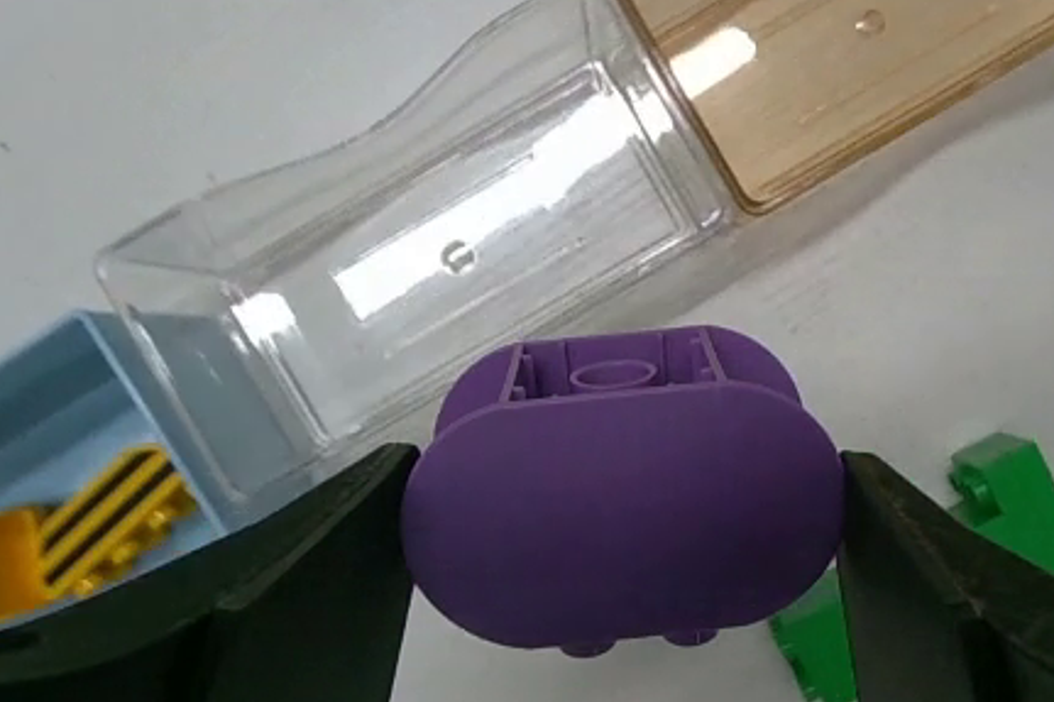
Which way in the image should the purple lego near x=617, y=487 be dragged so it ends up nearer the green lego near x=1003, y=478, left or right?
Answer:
Right
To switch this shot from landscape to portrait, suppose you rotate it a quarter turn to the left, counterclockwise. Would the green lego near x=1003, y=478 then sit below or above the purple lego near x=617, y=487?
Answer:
Above
